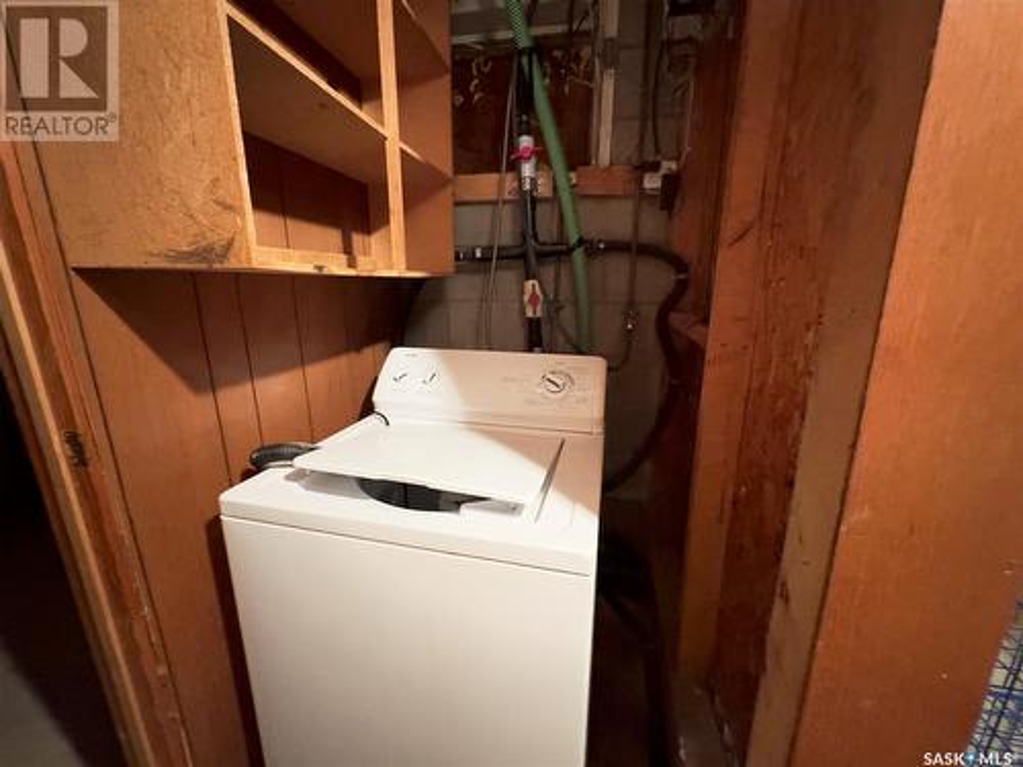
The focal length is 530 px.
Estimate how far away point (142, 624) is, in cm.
112.6
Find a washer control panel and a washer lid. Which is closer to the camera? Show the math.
Washer control panel: at (494, 387), depth ≈ 153.3 cm
Washer lid: at (442, 459), depth ≈ 121.2 cm
Depths: 121.2 < 153.3
Answer: washer lid
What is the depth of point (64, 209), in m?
0.94
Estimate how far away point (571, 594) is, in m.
0.95
